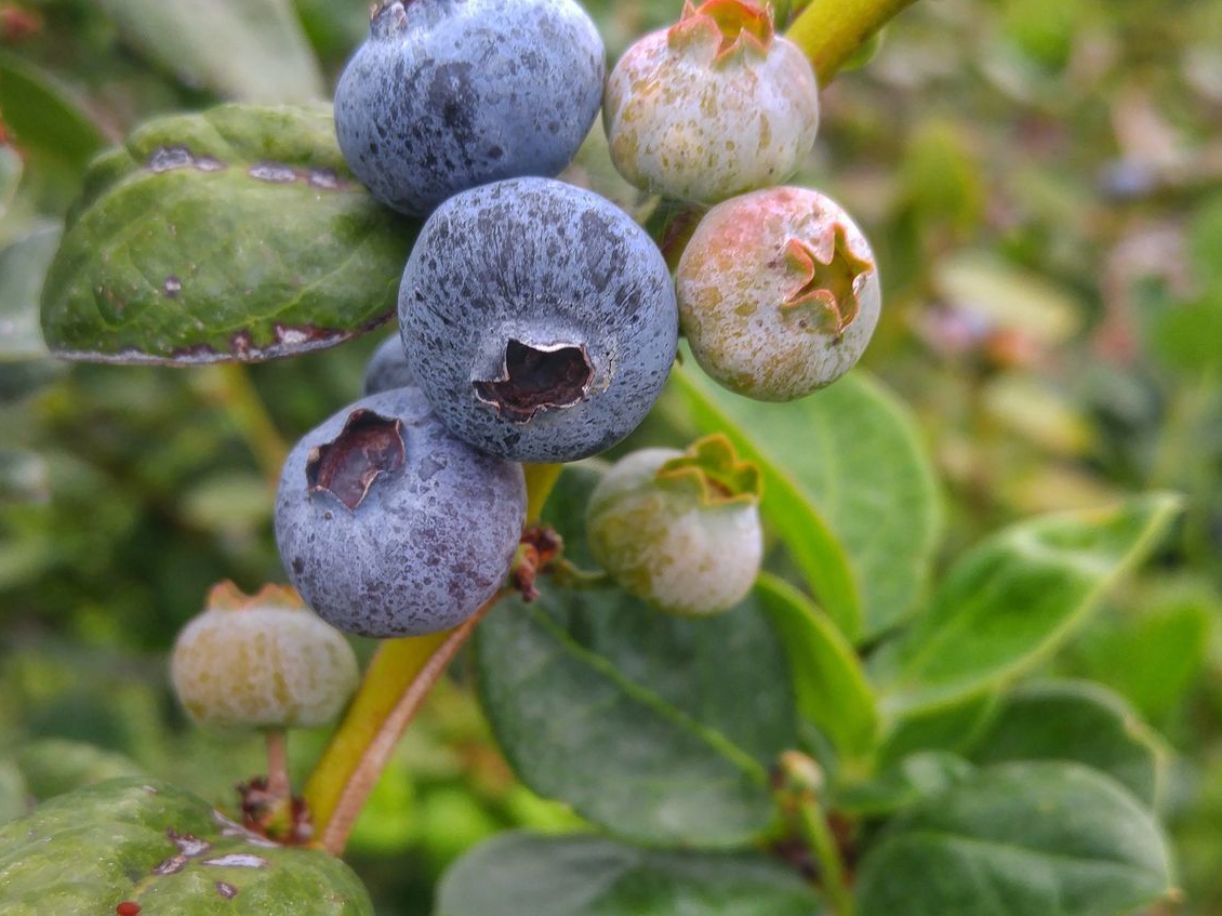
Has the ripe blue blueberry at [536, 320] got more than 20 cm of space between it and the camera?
no
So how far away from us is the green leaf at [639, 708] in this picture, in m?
0.140
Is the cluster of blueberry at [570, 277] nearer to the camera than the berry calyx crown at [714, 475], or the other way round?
cluster of blueberry
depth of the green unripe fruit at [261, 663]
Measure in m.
0.119
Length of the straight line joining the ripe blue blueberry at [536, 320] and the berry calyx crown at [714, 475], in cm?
2.5
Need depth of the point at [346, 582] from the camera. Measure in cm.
10.6
